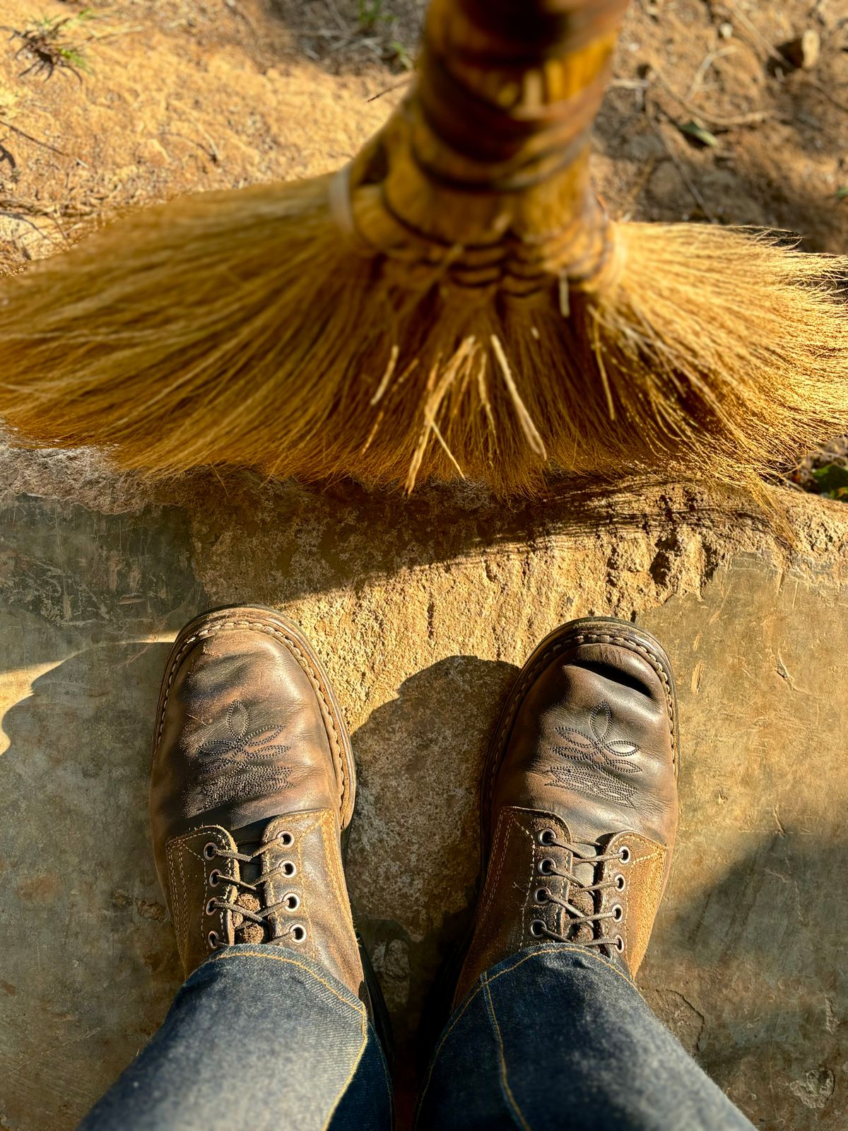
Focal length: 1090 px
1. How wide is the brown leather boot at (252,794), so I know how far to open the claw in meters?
0.107 meters
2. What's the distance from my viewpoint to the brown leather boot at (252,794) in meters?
0.564 meters
